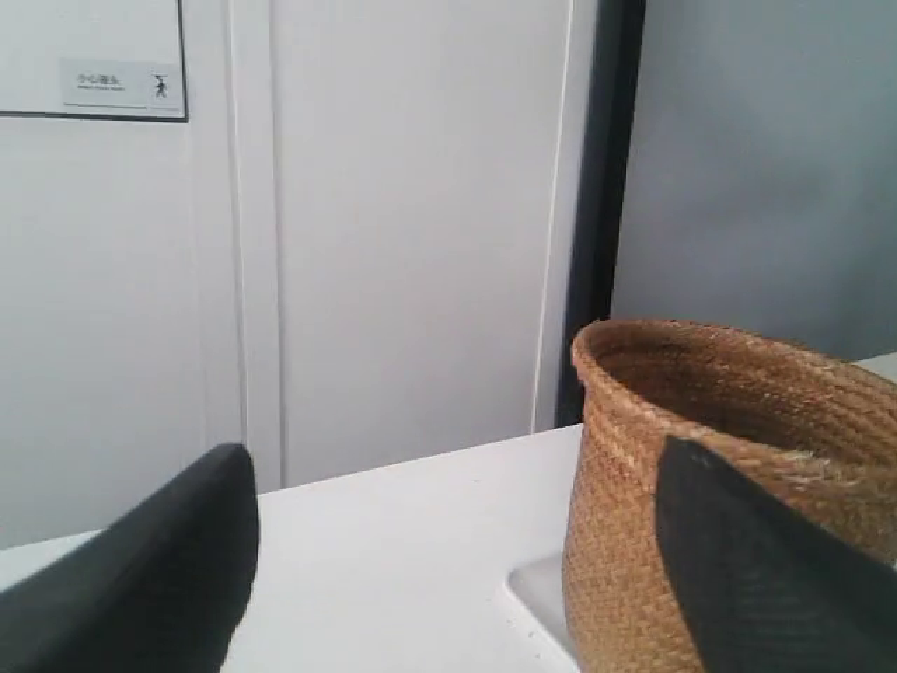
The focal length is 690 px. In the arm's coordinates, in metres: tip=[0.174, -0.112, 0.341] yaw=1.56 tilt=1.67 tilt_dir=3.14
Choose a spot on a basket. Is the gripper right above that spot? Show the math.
Basket: at (631, 533)
Going straight down, the gripper lands: below the picture
Error right in the picture ≈ 0.132 m
Error up in the picture ≈ 0.281 m
Picture right, in the arm's axes = (cos(yaw), sin(yaw)) = (cos(1.56), sin(1.56)) = (0.011, 1.000)
Picture up, in the arm's axes = (-sin(yaw), cos(yaw)) = (-1.000, 0.011)
Move = error right · picture right + error up · picture up = 0.132 · (0.011, 1.000) + 0.281 · (-1.000, 0.011) = (-0.280, 0.135) m
Target = tip + move = (0.174, -0.112) + (-0.280, 0.135) = (-0.106, 0.023) m
Length of the move = √((-0.280)² + 0.135²) = 0.311 m
Lined up (within 0.02 m)? 0.311 ≥ 0.02, so no
